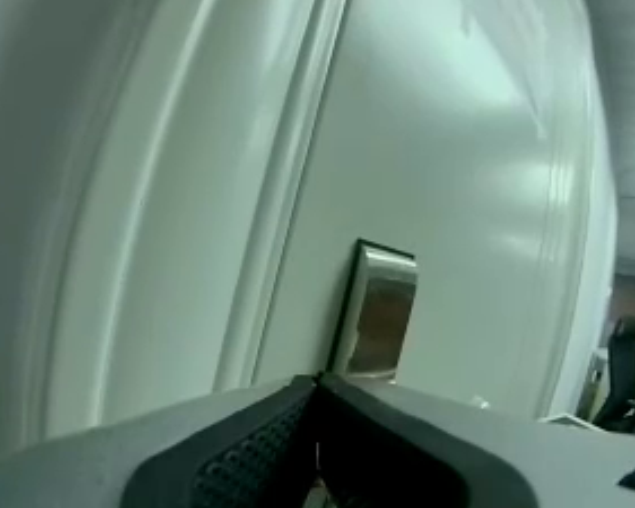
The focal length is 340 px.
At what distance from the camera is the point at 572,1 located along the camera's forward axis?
0.715 m

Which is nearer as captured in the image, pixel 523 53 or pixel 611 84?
pixel 523 53

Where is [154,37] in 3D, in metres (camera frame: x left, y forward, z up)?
(0.057, 0.097, 0.075)

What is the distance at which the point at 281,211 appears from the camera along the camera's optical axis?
0.182m

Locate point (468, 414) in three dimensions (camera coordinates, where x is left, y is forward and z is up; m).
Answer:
(-0.038, 0.080, -0.041)

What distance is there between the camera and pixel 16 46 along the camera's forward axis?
0.085m

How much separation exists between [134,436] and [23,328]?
83 mm

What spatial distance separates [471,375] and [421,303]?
0.198 m

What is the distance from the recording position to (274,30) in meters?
0.144

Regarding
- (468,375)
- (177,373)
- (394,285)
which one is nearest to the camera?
(177,373)

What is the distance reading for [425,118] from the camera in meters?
0.266

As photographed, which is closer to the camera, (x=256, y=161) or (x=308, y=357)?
(x=256, y=161)

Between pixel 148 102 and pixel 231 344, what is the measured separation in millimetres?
122

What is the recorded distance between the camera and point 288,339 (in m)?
0.205

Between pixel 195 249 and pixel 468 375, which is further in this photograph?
pixel 468 375

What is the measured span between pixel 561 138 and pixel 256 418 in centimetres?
81.1

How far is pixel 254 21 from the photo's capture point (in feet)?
0.429

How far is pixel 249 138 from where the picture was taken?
149 mm

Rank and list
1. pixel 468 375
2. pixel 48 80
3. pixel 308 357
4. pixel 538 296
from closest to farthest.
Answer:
pixel 48 80, pixel 308 357, pixel 468 375, pixel 538 296

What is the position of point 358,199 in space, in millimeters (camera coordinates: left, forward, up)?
(-28, 225, 36)

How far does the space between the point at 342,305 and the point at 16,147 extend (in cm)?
20.0

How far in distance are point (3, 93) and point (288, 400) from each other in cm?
14.4

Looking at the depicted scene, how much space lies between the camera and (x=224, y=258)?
0.155m
